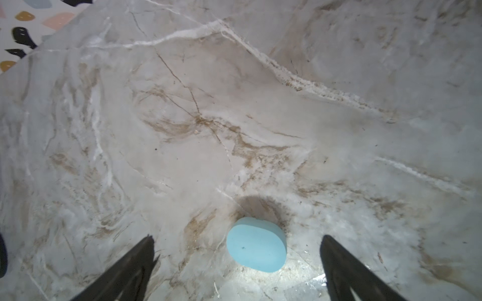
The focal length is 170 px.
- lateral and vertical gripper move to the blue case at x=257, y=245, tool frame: Right by 0.02 metres, down by 0.06 metres
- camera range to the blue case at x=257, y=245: 0.16 metres
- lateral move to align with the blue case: Right by 0.02 metres
